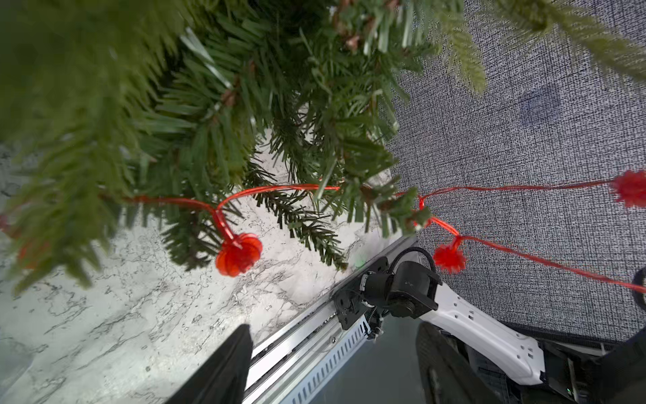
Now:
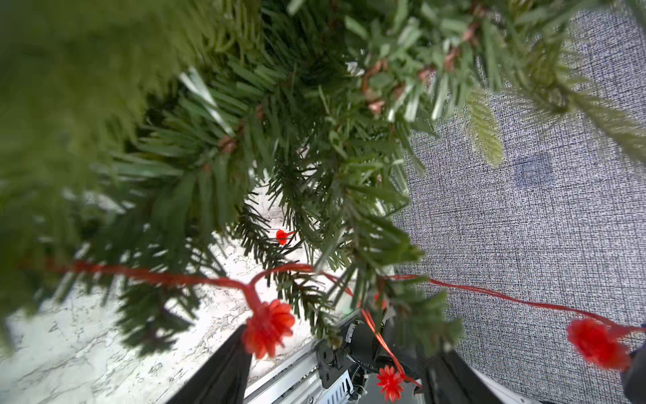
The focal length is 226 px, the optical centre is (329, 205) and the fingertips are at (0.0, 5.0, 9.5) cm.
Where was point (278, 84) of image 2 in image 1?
[265, 37]
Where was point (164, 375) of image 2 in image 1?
[205, 324]
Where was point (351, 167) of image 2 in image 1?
[337, 102]
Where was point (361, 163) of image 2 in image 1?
[345, 97]
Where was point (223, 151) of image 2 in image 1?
[226, 104]
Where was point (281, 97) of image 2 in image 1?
[269, 49]
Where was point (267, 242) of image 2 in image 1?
[276, 194]
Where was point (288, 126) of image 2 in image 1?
[279, 77]
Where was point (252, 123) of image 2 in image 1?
[247, 75]
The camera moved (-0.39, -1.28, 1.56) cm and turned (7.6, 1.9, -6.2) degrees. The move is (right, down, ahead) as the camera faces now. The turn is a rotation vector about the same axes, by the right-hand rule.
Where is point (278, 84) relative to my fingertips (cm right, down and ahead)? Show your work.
In image 1: (265, 37)
Lens distortion: small, but non-square pixels can throw off triangulation
Depth by eye ≈ 9.0 cm
Right of the camera ≈ -2.0 cm
Down from the camera ≈ -4.5 cm
Offset = (right, down, depth) − fingertips = (-2.0, -4.5, 9.0) − (0.0, 5.0, 9.5) = (-2.0, -9.5, -0.5) cm
Would closing now pinch that exact spot? no
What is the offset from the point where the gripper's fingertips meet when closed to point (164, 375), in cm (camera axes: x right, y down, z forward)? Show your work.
In image 1: (205, 324)
Lens distortion: small
With the camera's turn undone = (205, 324) rotated by (-7.6, -1.9, 6.2) degrees = (169, 352)
Disparity in y = 352 − 375 = -23 px
Pixels from centre = 352 − 205 = 147 px
Depth = (focal length × move down − pixels from centre × move ahead) ÷ disparity = (226 × (-1.28) − 147 × 1.56) ÷ (-23) = (-289.28 − 229.32) ÷ (-23) = -518.6 ÷ (-23) = 22.5 cm
Right of the camera ≈ -16.6 cm
Down from the camera ≈ 15.8 cm
Offset = (right, down, depth) − fingertips = (-16.6, 15.8, 22.5) − (0.0, 5.0, 9.5) = (-16.6, 10.8, 13.0) cm
Would closing now pinch that exact spot? no
